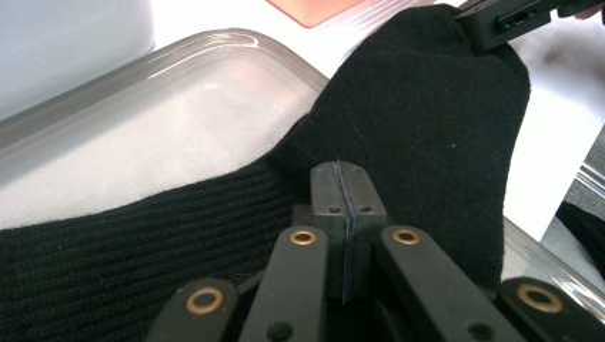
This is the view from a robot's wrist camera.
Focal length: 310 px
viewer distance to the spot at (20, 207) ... 10.5 cm.
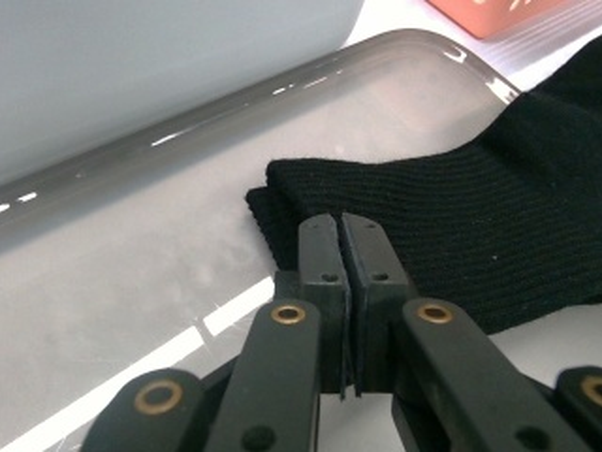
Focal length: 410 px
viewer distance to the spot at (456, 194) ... 15.2 cm.
